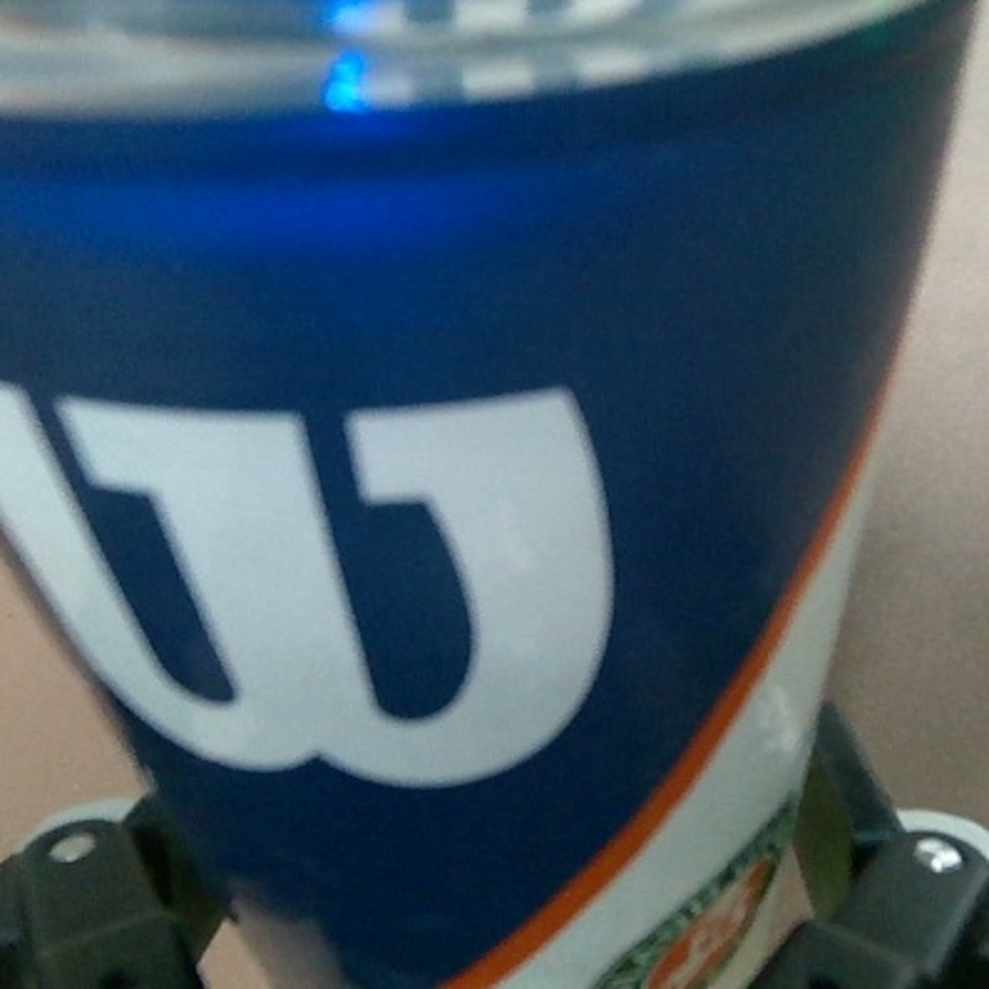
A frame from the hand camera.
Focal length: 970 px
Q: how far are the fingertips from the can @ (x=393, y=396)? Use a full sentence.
Right now, the can @ (x=393, y=396) is 0.103 m from the gripper tips.

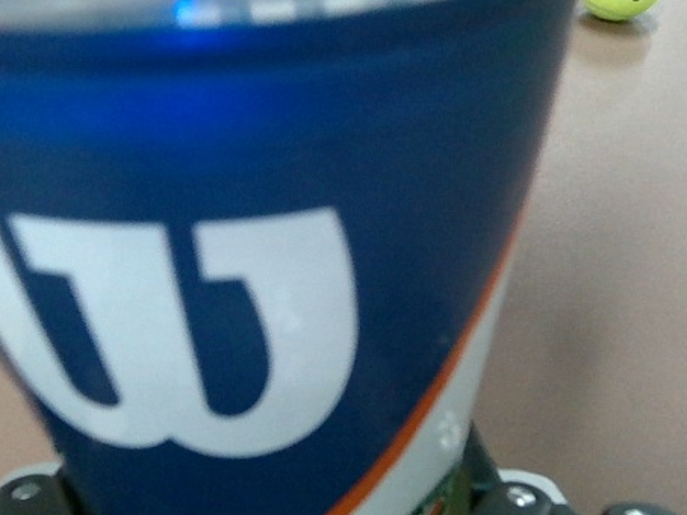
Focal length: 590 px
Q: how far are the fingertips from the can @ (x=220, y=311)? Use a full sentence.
Right now, the can @ (x=220, y=311) is 0.095 m from the gripper tips.

